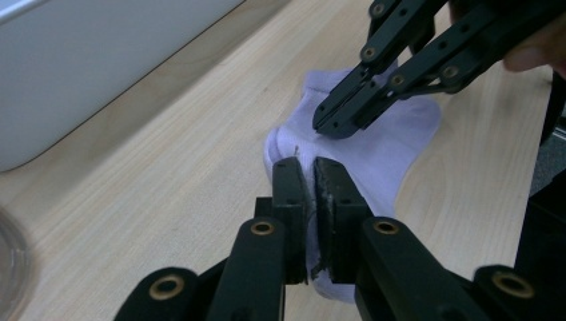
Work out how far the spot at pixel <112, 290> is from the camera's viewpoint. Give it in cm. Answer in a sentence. It's about 14 cm away.
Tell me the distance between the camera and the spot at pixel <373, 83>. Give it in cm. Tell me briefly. Depth: 15 cm.
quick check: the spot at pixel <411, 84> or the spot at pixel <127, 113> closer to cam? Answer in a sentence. The spot at pixel <411, 84> is nearer the lens.
